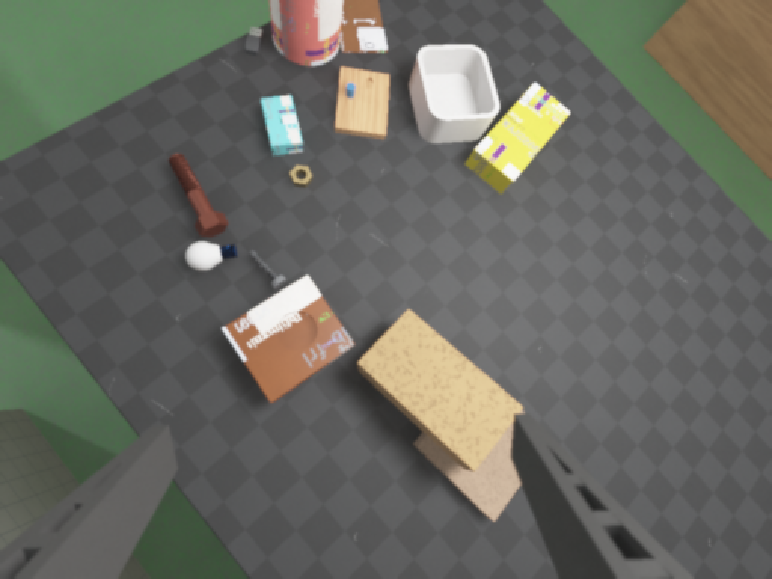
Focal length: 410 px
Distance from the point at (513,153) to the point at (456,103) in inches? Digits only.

3.8

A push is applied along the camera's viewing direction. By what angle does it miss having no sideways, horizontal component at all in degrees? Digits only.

17

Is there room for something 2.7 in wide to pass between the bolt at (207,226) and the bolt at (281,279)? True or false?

False.

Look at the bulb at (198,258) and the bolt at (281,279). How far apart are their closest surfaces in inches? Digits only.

0.4

